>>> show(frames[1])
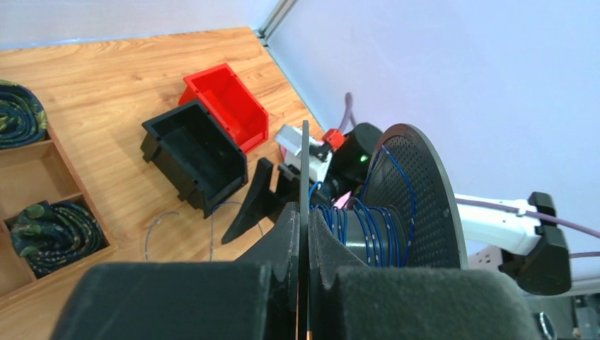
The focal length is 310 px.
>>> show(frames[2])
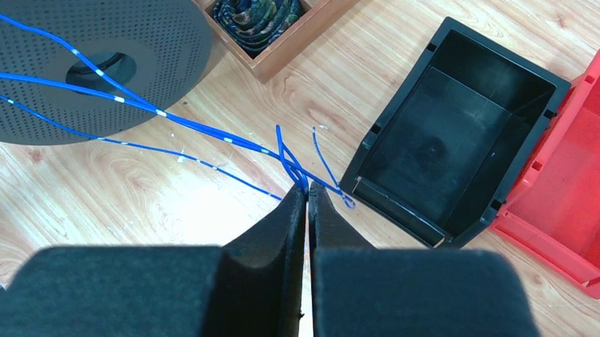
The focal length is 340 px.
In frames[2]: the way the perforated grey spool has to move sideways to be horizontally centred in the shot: right.
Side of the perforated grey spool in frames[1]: right.
